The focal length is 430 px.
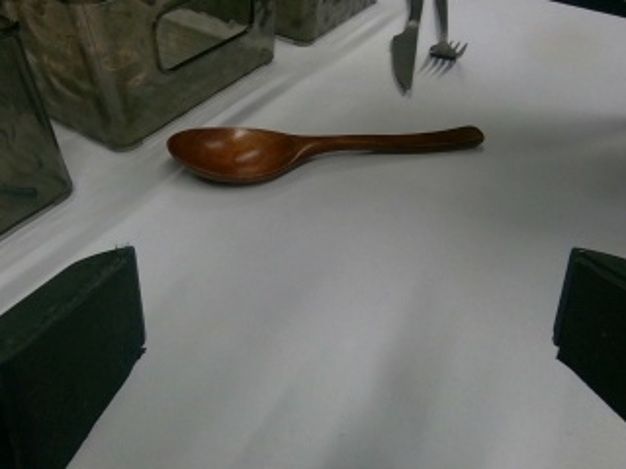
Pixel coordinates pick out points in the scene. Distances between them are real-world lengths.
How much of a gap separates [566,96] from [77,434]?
14.46 inches

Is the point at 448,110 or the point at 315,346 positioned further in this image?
the point at 448,110

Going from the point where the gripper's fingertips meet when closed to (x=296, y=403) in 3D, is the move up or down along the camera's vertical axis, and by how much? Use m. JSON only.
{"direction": "down", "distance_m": 0.051}

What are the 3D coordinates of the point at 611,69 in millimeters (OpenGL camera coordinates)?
(255, 141, -361)

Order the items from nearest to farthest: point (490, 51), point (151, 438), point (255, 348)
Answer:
point (151, 438) → point (255, 348) → point (490, 51)

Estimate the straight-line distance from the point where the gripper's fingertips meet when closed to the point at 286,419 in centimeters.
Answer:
6.4

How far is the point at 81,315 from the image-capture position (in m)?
0.07

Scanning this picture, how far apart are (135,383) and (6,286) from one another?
0.07 metres

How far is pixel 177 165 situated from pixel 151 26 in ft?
0.22

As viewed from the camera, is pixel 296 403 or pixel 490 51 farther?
pixel 490 51

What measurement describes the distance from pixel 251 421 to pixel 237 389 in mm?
12

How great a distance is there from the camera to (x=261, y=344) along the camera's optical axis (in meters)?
0.16

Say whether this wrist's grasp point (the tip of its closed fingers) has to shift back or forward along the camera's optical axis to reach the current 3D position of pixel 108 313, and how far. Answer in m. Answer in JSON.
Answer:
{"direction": "back", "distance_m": 0.040}

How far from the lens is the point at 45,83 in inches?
8.63

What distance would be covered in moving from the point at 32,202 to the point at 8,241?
19mm

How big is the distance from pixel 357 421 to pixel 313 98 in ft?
0.69

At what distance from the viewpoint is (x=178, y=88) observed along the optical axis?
0.785 ft

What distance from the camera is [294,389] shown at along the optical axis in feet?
0.49

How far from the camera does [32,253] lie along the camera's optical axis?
0.18 m

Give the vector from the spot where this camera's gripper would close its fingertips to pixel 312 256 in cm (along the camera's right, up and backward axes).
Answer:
(-1.0, -0.3, -7.8)

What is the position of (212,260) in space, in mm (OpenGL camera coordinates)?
(-44, -12, -185)

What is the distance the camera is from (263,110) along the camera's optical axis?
0.27 meters

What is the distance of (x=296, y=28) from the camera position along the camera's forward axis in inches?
13.10

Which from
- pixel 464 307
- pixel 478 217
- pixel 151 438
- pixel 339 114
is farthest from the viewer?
pixel 339 114

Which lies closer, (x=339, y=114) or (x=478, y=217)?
(x=478, y=217)

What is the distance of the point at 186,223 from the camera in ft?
0.65

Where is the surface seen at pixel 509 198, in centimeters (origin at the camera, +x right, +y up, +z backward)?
(10.8, 2.0, -23.2)
